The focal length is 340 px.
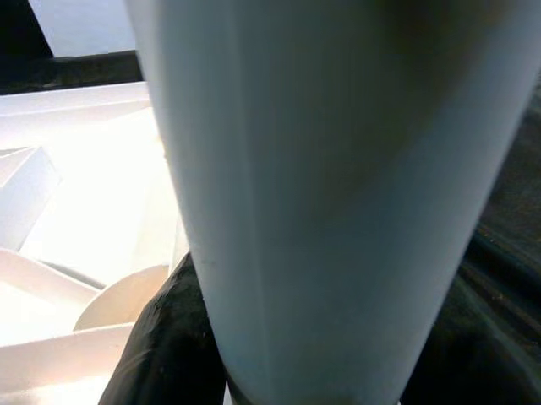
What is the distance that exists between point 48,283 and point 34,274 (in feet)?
0.04

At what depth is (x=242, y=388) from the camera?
6.4 cm

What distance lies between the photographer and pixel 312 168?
1.86 inches

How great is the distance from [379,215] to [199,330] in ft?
0.12

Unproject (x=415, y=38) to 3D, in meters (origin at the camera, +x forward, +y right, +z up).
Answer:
(0.040, 0.017, 0.019)

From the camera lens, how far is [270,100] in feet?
0.14

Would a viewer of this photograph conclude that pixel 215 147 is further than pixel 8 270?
No

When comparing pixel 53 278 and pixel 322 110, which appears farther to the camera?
pixel 53 278

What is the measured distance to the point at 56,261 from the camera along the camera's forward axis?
210 millimetres

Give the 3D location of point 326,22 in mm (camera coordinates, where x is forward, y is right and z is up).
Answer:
(39, 6, 20)

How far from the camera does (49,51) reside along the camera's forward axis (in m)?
0.52

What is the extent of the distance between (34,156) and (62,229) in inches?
4.32

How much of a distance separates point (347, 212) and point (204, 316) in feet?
0.11

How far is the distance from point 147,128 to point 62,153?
0.255 feet

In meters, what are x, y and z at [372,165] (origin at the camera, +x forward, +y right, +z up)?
(0.047, 0.014, 0.004)

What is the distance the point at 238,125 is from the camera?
0.153ft

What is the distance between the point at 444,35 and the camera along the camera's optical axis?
40mm

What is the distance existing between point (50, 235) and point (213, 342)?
0.22m

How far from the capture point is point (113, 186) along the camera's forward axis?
10.90 inches

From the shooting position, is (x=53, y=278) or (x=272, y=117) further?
(x=53, y=278)

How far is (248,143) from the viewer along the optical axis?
48 millimetres
